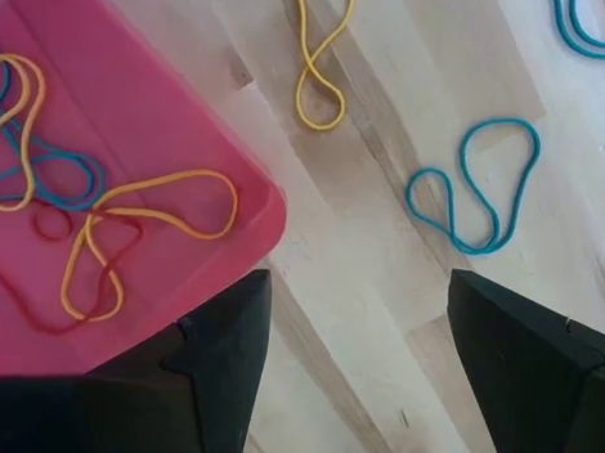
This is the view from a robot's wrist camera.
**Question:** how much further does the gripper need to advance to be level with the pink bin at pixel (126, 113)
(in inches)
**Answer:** About 5.2 in.

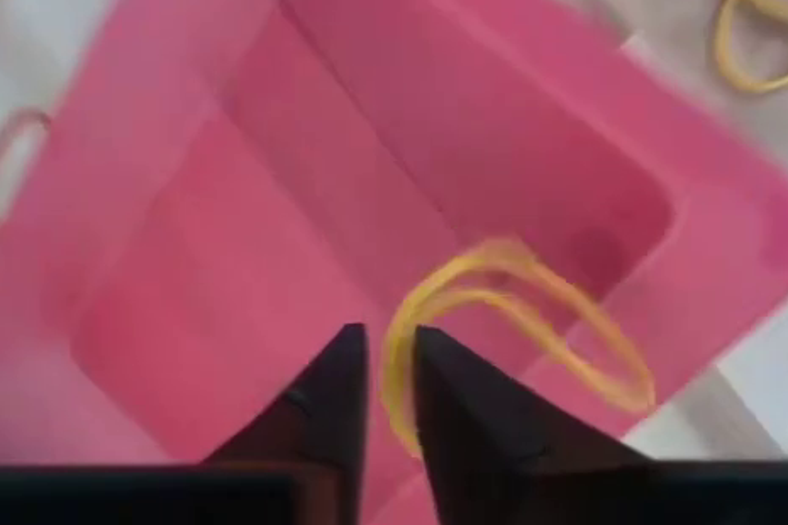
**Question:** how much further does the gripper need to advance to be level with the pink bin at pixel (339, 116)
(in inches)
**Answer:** About 4.9 in.

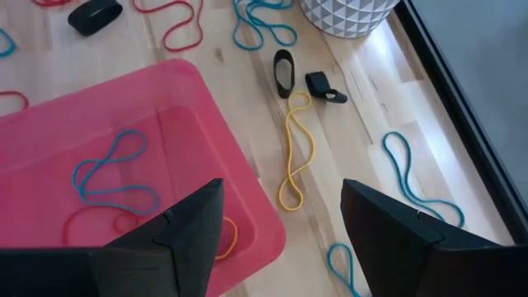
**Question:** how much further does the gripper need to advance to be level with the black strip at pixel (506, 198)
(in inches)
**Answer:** About 7.0 in.

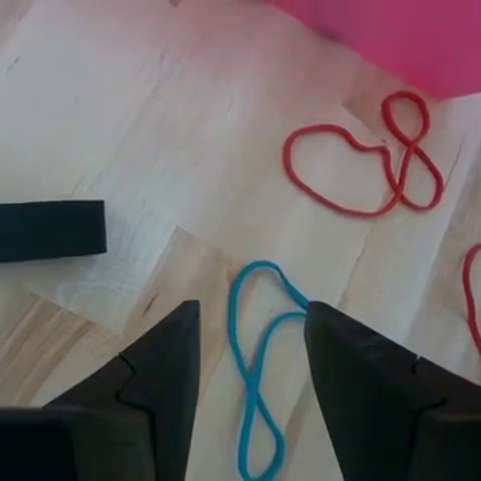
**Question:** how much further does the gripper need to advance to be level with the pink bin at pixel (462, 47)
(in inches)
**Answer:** About 4.2 in.

